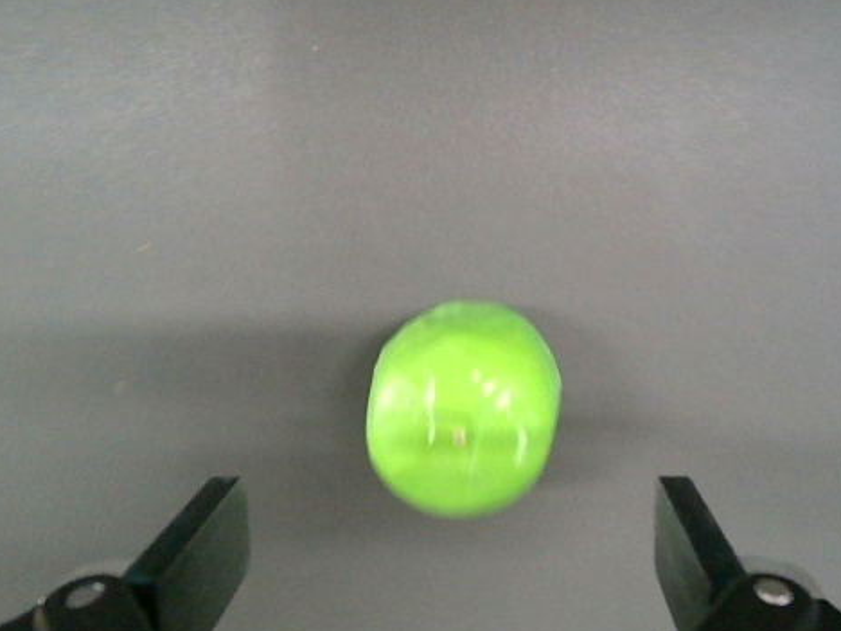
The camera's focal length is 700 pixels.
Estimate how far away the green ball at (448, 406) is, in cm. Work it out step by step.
True size ~ 6.4 cm
Edges: (371, 394), (556, 424)
Size in the image = sqrt((556 - 371)**2 + (424 - 394)**2) = 187 px
Distance from the camera = focal length * true size / size in the image = 700 * 6.4 / 187 = 24.0 cm
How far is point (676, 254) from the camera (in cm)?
29.6
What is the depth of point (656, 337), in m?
0.30
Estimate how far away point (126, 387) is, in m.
0.30
